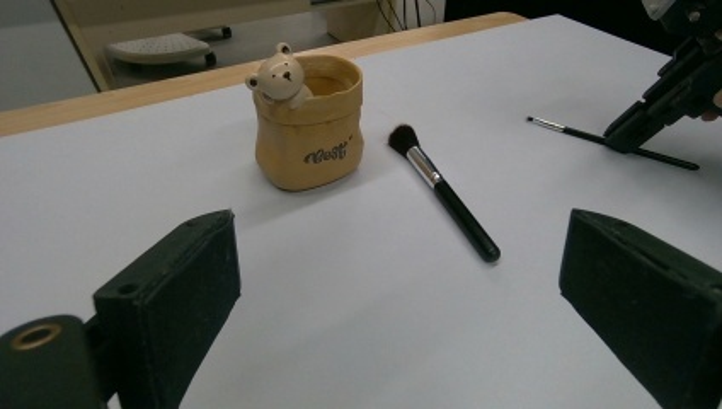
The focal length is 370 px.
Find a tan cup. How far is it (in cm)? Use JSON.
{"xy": [309, 140], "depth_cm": 25.5}
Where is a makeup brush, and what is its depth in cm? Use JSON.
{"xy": [402, 140], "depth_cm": 31.9}
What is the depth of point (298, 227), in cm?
26.1
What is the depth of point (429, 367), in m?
0.19
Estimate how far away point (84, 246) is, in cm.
24.3
